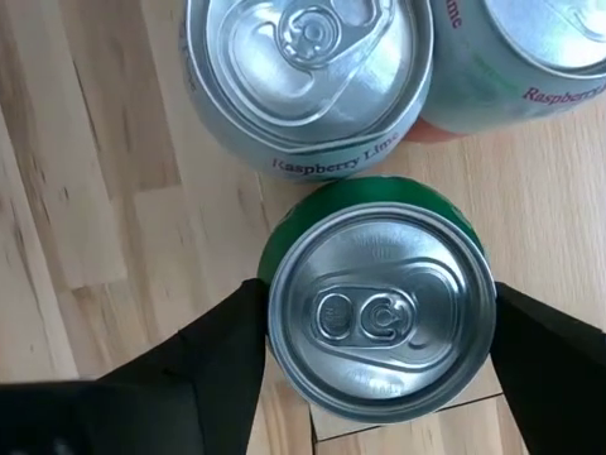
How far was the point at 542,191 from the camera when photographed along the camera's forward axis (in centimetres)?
22.9

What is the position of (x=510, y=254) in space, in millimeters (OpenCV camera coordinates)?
(125, 16, 234)

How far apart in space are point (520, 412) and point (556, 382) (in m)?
0.017

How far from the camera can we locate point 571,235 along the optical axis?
23.9 cm

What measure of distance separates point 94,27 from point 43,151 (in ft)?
0.253

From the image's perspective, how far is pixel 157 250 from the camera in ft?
0.862

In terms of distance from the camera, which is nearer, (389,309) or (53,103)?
(389,309)

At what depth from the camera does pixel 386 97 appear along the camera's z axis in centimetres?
9.4

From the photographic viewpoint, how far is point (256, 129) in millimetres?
95

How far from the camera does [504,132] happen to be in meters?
0.232

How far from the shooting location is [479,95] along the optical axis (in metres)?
0.109

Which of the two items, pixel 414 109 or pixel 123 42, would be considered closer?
pixel 414 109

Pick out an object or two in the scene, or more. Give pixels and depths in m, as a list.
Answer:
- raspberry-lime cans (303, 76): 0.092 m

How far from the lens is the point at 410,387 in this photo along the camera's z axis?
96 mm

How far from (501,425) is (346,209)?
0.277 m

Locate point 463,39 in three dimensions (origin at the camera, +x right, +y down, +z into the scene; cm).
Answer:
(4.1, -4.7, 9.9)

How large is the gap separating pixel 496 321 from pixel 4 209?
27.7cm

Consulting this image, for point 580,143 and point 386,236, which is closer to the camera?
point 386,236
